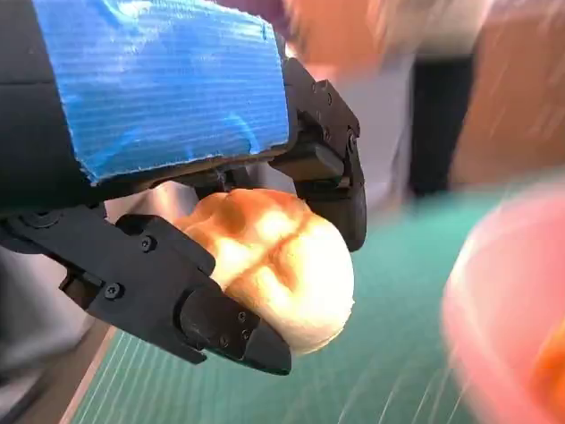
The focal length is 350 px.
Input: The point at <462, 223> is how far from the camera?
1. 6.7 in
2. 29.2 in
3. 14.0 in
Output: 3
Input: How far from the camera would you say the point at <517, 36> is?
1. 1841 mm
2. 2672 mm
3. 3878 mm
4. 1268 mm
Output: 1
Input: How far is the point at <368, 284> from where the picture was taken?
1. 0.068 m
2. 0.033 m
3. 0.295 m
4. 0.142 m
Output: 3
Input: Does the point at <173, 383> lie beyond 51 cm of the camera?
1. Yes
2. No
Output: 2
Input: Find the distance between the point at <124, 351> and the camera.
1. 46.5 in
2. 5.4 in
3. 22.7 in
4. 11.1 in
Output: 4
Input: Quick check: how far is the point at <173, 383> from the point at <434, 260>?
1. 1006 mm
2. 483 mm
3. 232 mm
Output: 3
